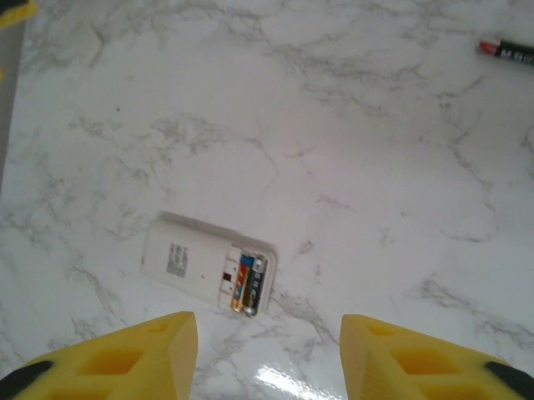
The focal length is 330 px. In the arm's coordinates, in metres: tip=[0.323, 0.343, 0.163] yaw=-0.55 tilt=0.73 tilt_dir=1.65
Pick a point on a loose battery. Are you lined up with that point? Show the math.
Loose battery: at (509, 52)
Where the gripper would land if lowered vertically: (371, 283)
Gap right in the picture ≈ 0.087 m
Gap up in the picture ≈ 0.136 m
Picture right, in the arm's axes = (cos(yaw), sin(yaw)) = (cos(-0.55), sin(-0.55)) = (0.853, -0.523)
Picture up, in the arm's axes = (-sin(yaw), cos(yaw)) = (0.523, 0.853)
Move = gap right · picture right + gap up · picture up = 0.087 · (0.853, -0.523) + 0.136 · (0.523, 0.853) = (0.145, 0.071) m
Target = tip + move = (0.323, 0.343) + (0.145, 0.071) = (0.468, 0.414) m
Length of the move = √(0.145² + 0.071²) = 0.161 m
Lined up (within 0.02 m)? 0.161 ≥ 0.02, so no
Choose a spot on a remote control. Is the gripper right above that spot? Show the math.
Remote control: at (179, 260)
Where the gripper would land if lowered vertically: (371, 283)
Gap right in the picture ≈ -0.152 m
Gap up in the picture ≈ 0.013 m
Picture right, in the arm's axes = (cos(yaw), sin(yaw)) = (cos(-0.55), sin(-0.55)) = (0.853, -0.523)
Picture up, in the arm's axes = (-sin(yaw), cos(yaw)) = (0.523, 0.853)
Move = gap right · picture right + gap up · picture up = -0.152 · (0.853, -0.523) + 0.013 · (0.523, 0.853) = (-0.123, 0.091) m
Target = tip + move = (0.323, 0.343) + (-0.123, 0.091) = (0.200, 0.434) m
Length of the move = √((-0.123)² + 0.091²) = 0.153 m
Lined up (within 0.02 m)? 0.153 ≥ 0.02, so no
